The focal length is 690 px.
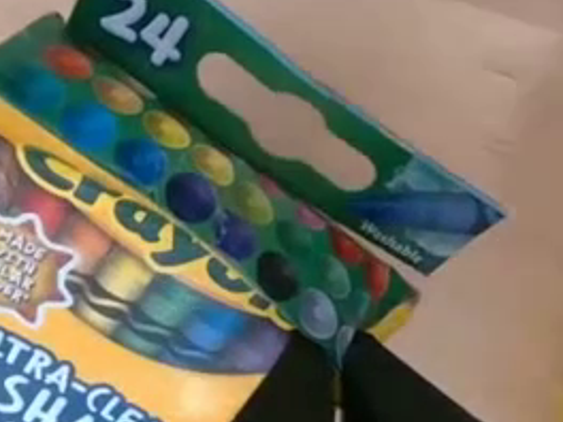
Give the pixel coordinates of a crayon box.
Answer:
(86,312)

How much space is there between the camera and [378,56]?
0.169m

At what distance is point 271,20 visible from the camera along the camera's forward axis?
0.560ft

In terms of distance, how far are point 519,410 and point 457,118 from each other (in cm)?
8.2

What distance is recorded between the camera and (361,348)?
0.096m

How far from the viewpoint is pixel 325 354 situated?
0.095m

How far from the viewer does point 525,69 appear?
16.4cm

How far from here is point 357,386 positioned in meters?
0.084

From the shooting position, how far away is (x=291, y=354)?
94 millimetres

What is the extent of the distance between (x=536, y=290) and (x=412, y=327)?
3.3 cm

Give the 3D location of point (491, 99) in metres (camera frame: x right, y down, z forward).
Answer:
(0.050, -0.027, 0.167)

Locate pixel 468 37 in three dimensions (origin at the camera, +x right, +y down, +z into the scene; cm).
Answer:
(4.4, -4.0, 16.4)

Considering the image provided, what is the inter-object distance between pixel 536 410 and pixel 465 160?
0.237 feet

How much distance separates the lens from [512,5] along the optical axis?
16.1 cm
